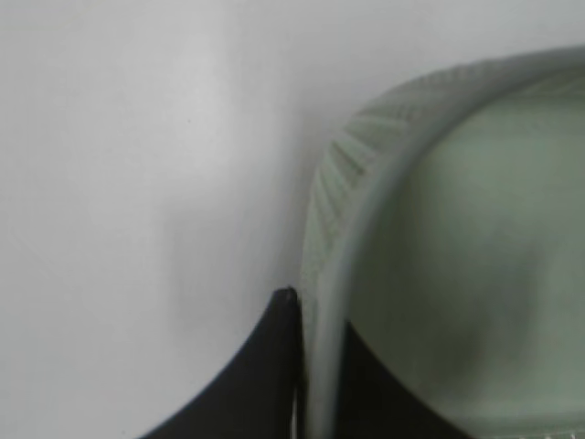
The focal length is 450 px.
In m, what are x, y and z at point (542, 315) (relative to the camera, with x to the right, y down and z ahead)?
(0.105, 0.047, 0.190)

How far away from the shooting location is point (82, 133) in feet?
0.608

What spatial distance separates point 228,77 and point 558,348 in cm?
18.0

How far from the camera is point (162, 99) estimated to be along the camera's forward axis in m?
0.183

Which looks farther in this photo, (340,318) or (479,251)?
(479,251)

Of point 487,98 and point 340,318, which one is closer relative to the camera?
point 340,318

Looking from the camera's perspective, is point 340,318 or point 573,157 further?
point 573,157

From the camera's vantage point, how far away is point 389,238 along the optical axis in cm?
17.9

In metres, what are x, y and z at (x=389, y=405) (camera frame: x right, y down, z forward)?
(0.015, 0.031, 0.069)

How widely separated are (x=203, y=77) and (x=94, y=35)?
44 millimetres

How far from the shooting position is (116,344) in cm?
21.3

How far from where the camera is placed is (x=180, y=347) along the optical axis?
0.706ft

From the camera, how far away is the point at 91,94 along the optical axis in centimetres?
18.1

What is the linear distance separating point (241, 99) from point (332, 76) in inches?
1.50

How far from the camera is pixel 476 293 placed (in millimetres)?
186

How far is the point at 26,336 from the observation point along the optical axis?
210 millimetres

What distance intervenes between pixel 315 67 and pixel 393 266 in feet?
0.284

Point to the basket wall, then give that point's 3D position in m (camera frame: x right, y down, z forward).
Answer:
(362, 183), at (0.027, -0.008, 0.173)
